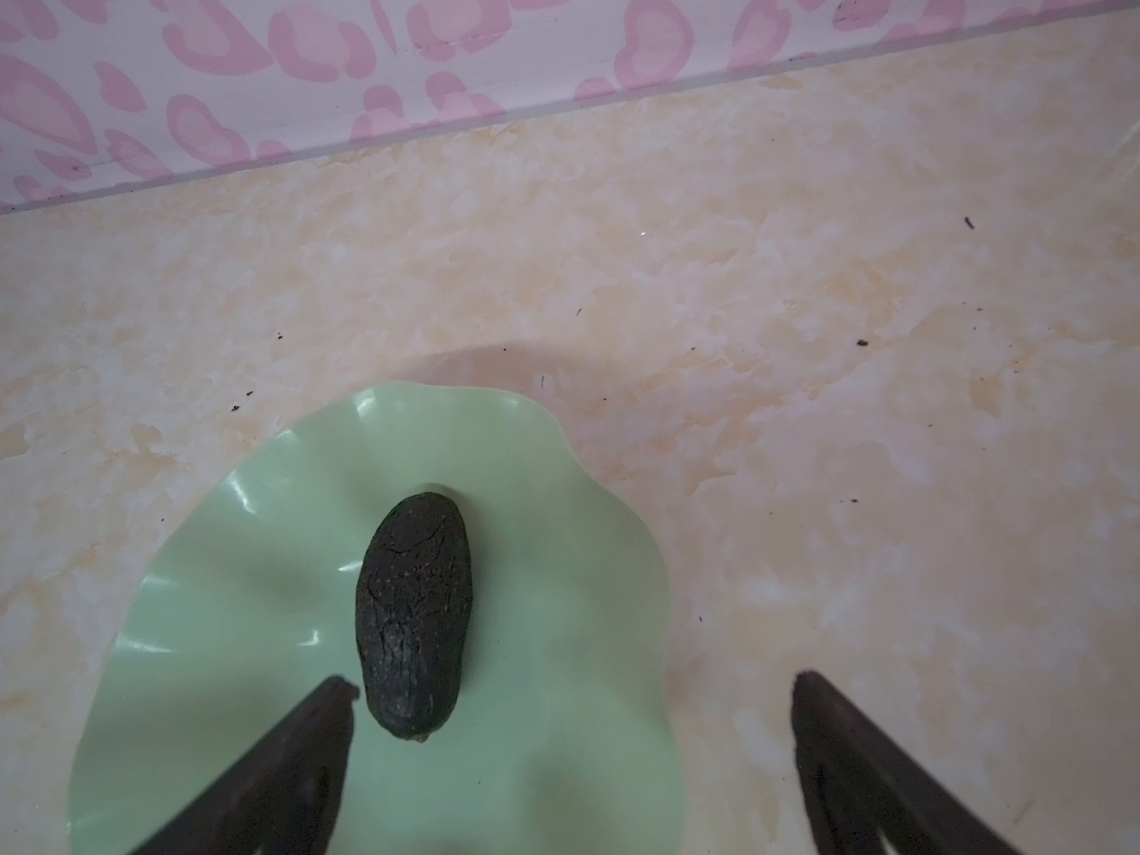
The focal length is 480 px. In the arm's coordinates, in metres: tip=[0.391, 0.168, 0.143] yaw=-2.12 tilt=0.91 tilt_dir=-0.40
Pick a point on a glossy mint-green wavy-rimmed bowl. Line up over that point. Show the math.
Glossy mint-green wavy-rimmed bowl: at (550, 767)
Spot straight below the gripper: (607, 684)
Offset right in the picture ≈ -0.028 m
Offset up in the picture ≈ -0.029 m
Picture right, in the arm's axes = (cos(yaw), sin(yaw)) = (cos(-2.12), sin(-2.12)) = (-0.522, -0.853)
Picture up, in the arm's axes = (-sin(yaw), cos(yaw)) = (0.853, -0.522)
Move = offset right × picture right + offset up × picture up = -0.028 × (-0.522, -0.853) + (-0.029) × (0.853, -0.522) = (-0.010, 0.039) m
Target = tip + move = (0.391, 0.168) + (-0.010, 0.039) = (0.381, 0.207) m
Distance to move = √((-0.010)² + 0.039²) = 0.040 m
Lined up to begin with (within 0.02 m)? 0.040 ≥ 0.02, so no
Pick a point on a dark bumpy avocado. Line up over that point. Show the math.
Dark bumpy avocado: at (417, 562)
Spot straight below the gripper: (607, 684)
Offset right in the picture ≈ -0.078 m
Offset up in the picture ≈ 0.043 m
Picture right, in the arm's axes = (cos(yaw), sin(yaw)) = (cos(-2.12), sin(-2.12)) = (-0.522, -0.853)
Picture up, in the arm's axes = (-sin(yaw), cos(yaw)) = (0.853, -0.522)
Move = offset right × picture right + offset up × picture up = -0.078 × (-0.522, -0.853) + 0.043 × (0.853, -0.522) = (0.077, 0.044) m
Target = tip + move = (0.391, 0.168) + (0.077, 0.044) = (0.468, 0.212) m
Distance to move = √(0.077² + 0.044²) = 0.089 m
Lined up to begin with (within 0.02 m)? 0.089 ≥ 0.02, so no
